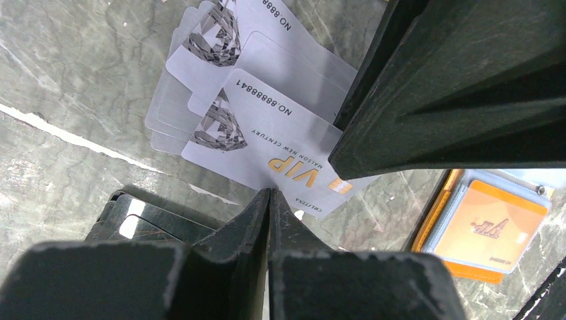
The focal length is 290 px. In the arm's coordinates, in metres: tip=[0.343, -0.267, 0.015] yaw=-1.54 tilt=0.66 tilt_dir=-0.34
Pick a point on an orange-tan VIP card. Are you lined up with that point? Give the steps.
Orange-tan VIP card: pixel (496, 220)
Spot straight below the gripper: (270, 195)
Offset right in the image ≈ 0.154 m
Offset up in the image ≈ -0.033 m
Image right, in the arm's axes = (cos(yaw), sin(yaw)) = (cos(-1.54), sin(-1.54)) = (0.031, -1.000)
Image up, in the arm's axes = (-sin(yaw), cos(yaw)) = (1.000, 0.031)
Move = offset right * image right + offset up * image up = 0.154 * (0.031, -1.000) + (-0.033) * (1.000, 0.031) = (-0.028, -0.155) m
Goal = tip + move = (0.343, -0.267) + (-0.028, -0.155) = (0.315, -0.422) m
Length of the move = sqrt((-0.028)^2 + (-0.155)^2) = 0.158 m
Lined up (within 0.02 m)? 0.158 >= 0.02, so no
